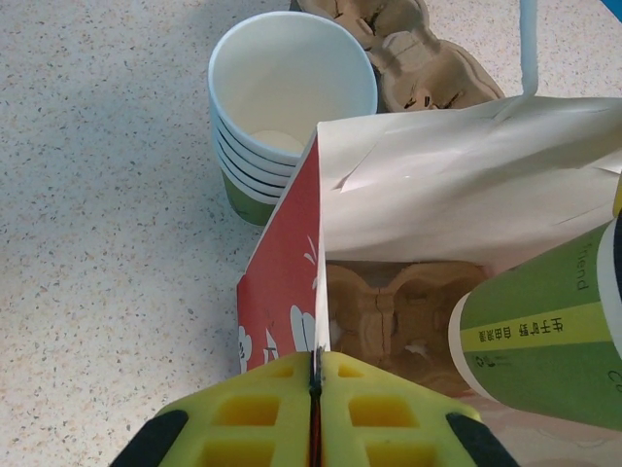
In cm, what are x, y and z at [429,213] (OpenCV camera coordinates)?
(6.4, -1.1, 20.6)

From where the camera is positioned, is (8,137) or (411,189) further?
(8,137)

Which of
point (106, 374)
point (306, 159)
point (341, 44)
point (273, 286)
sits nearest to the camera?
point (306, 159)

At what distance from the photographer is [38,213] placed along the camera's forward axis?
0.307 meters

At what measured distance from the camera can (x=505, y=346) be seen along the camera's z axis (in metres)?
0.153

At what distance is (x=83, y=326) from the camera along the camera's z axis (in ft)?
0.963

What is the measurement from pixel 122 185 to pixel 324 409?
32.1 centimetres

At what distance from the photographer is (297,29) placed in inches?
8.15

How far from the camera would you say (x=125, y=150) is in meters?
0.337

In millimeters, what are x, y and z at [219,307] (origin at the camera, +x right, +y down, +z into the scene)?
(-78, 64, 321)

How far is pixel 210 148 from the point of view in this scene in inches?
14.00

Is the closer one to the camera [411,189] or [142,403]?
[411,189]

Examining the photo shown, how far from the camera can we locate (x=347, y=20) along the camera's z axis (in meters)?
0.357

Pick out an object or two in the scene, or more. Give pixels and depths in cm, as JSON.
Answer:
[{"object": "cup", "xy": [544, 341], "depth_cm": 13.4}, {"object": "bag", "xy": [457, 186], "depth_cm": 17.6}]

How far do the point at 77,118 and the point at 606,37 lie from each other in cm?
68.2

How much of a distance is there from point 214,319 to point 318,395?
26.2cm

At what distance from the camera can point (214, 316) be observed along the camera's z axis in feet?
1.043

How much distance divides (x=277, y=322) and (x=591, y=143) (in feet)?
0.467
